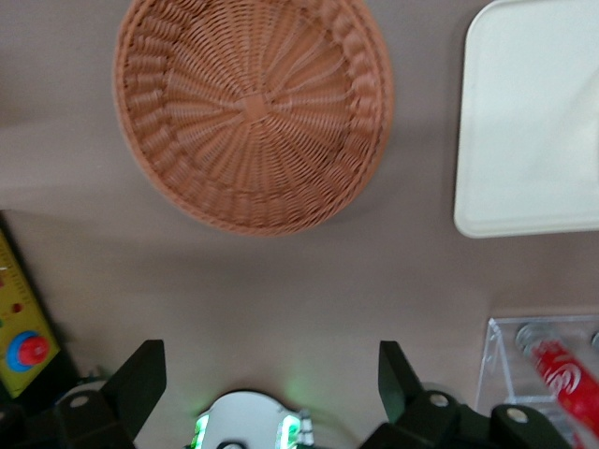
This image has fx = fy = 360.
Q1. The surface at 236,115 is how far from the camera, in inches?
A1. It's 16.6 inches away.

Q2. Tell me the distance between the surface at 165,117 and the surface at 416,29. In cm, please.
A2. Just about 29.7 centimeters.

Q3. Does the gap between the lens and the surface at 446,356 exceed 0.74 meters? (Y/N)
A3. N

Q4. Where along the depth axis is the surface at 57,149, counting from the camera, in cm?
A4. 47.1 centimeters.

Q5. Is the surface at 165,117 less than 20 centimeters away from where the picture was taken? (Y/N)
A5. N

